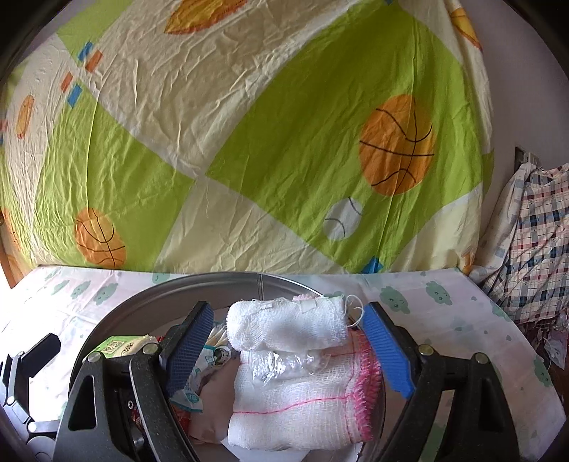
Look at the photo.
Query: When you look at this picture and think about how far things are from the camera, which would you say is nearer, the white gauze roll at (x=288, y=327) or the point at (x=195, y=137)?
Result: The white gauze roll at (x=288, y=327), I think.
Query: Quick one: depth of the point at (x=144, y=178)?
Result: That's 26.6 cm.
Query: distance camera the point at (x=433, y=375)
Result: Looks like 5.3 cm.
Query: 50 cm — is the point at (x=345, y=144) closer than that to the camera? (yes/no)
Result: yes
